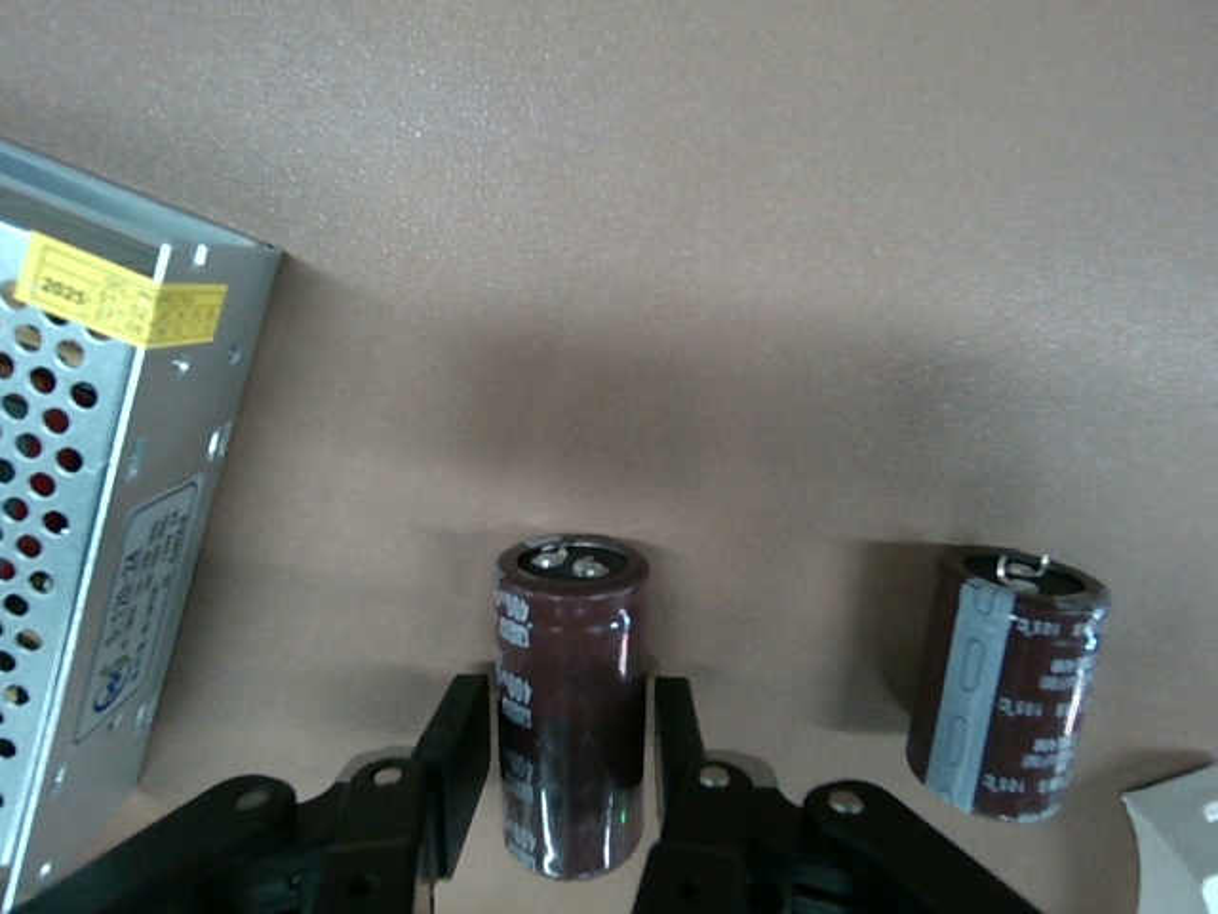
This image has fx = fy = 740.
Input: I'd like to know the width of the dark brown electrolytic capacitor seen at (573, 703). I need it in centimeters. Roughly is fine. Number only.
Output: 3
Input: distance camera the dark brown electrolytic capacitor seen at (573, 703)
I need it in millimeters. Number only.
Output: 133
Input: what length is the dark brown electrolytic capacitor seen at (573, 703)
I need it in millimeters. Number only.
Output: 66
